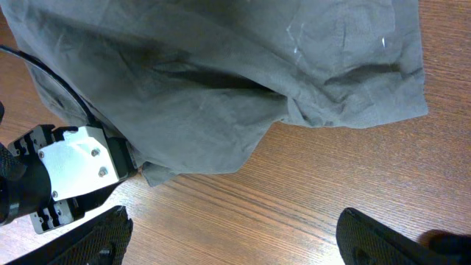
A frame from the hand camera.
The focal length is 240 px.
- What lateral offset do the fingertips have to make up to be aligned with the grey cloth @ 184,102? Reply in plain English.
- Measured sideways from the fingers, the position of the grey cloth @ 184,102 is 5.2 centimetres left.
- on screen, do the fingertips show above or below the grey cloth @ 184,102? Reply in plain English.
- The fingertips appear below the grey cloth @ 184,102 in the camera image.
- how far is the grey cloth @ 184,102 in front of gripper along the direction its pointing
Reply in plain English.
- For the fingertips to be even with the grey cloth @ 184,102, the arm must advance 16.6 centimetres.
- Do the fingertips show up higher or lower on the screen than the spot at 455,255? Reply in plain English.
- In the photo, the fingertips appear higher than the spot at 455,255.
